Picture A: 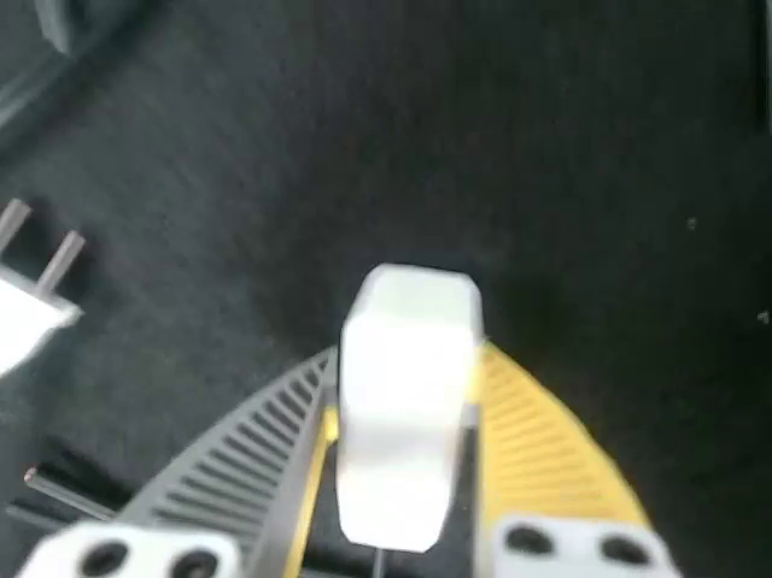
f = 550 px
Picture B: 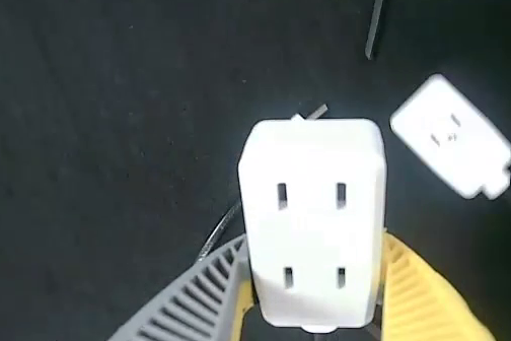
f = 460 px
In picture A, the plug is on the left.
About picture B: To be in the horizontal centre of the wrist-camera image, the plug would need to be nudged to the left.
